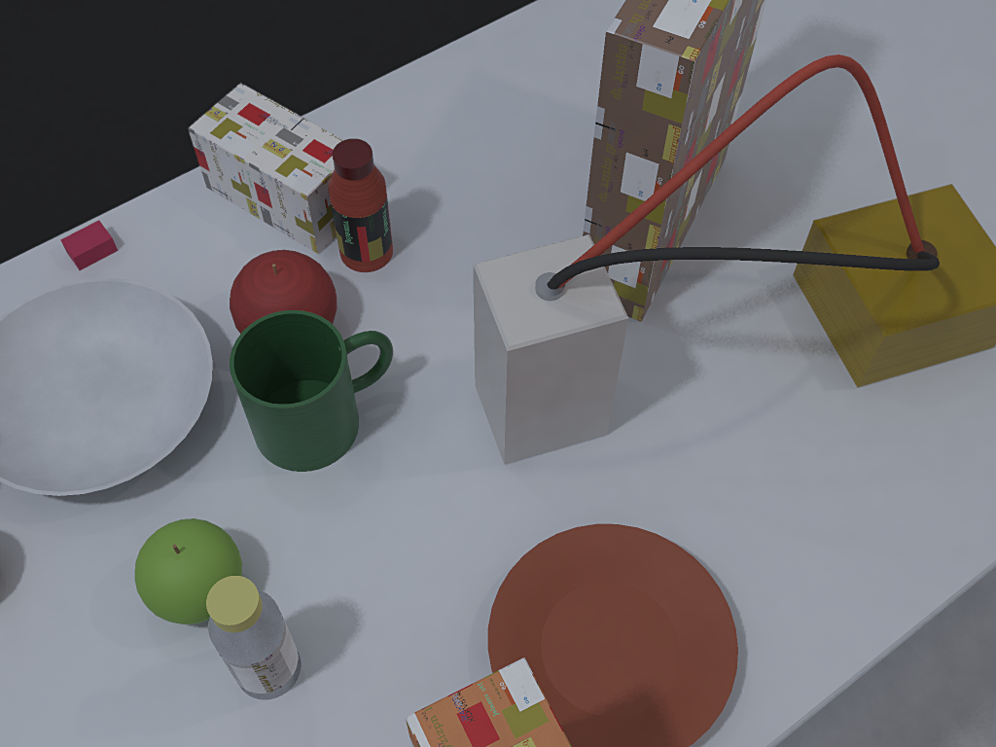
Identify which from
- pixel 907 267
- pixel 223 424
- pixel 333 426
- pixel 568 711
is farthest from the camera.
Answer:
pixel 223 424

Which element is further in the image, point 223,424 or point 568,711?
point 223,424

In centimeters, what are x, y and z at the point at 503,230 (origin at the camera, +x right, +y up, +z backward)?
(0.5, 12.1, -96.5)

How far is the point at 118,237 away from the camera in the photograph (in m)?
0.96

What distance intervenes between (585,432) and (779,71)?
0.44m

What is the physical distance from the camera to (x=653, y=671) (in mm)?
764

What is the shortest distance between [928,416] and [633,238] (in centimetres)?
26.7

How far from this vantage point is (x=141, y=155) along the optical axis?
140.8cm

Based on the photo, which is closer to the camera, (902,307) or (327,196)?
(902,307)

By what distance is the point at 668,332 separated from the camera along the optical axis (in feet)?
2.99

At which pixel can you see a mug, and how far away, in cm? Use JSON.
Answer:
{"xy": [297, 373], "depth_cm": 87.1}

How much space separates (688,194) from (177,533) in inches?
17.69

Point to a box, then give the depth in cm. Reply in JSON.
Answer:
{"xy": [268, 163], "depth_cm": 90.4}

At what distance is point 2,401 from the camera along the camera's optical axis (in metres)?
0.86

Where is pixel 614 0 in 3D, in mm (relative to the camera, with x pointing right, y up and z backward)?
(113, 364, -1116)

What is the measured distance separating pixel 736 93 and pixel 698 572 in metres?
0.39

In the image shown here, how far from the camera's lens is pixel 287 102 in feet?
4.91

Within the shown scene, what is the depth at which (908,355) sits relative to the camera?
86.5cm

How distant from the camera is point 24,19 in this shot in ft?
3.87
